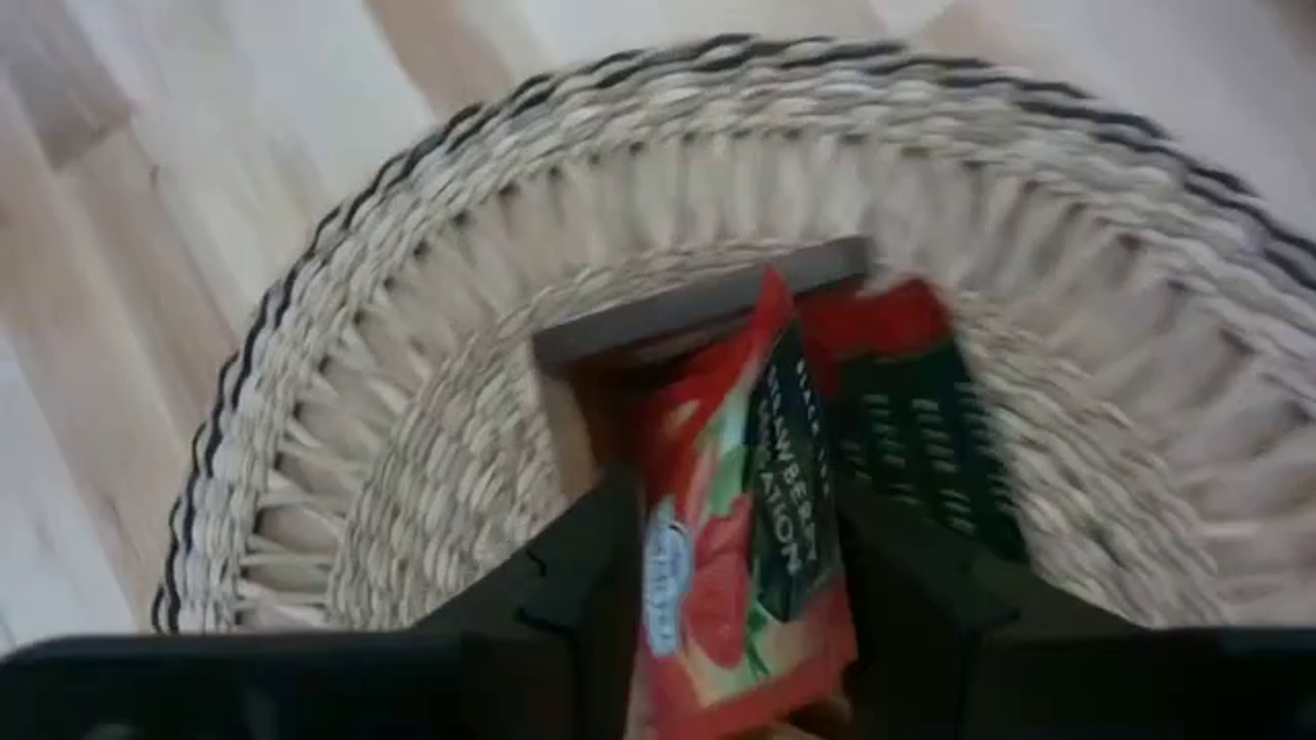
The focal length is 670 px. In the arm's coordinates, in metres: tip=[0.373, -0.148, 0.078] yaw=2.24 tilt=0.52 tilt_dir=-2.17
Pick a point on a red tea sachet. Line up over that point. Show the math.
Red tea sachet: at (747, 634)
Spot straight below the gripper: (747, 478)
Offset right in the picture ~ 0.005 m
Offset up in the picture ~ -0.017 m
Picture right, in the arm's axes = (cos(yaw), sin(yaw)) = (cos(2.24), sin(2.24)) = (-0.620, 0.784)
Picture up, in the arm's axes = (-sin(yaw), cos(yaw)) = (-0.784, -0.620)
Move = offset right * picture right + offset up * picture up = 0.005 * (-0.620, 0.784) + (-0.017) * (-0.784, -0.620) = (0.010, 0.014) m
New position = tip + move = (0.373, -0.148) + (0.010, 0.014) = (0.383, -0.134) m
Length of the move = sqrt(0.010**2 + 0.014**2) = 0.017 m
Already lined up (within 0.02 m)? 0.017 < 0.02, so yes
